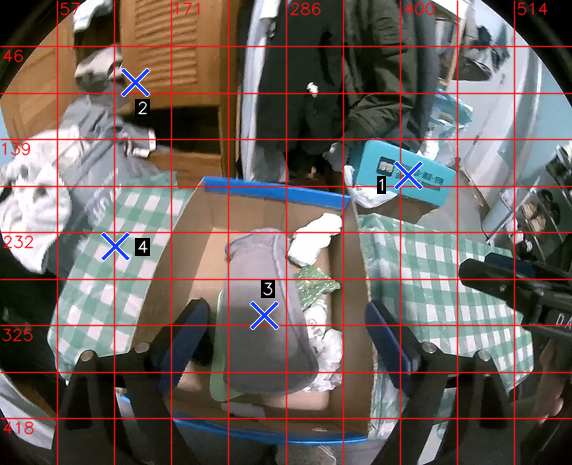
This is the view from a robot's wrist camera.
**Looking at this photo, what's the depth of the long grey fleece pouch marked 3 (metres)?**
0.232 metres

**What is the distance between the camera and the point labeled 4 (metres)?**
0.330 metres

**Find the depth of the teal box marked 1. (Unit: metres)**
0.542 metres

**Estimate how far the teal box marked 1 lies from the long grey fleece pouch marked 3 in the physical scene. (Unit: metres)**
0.560 metres

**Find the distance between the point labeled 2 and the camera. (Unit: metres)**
0.475 metres

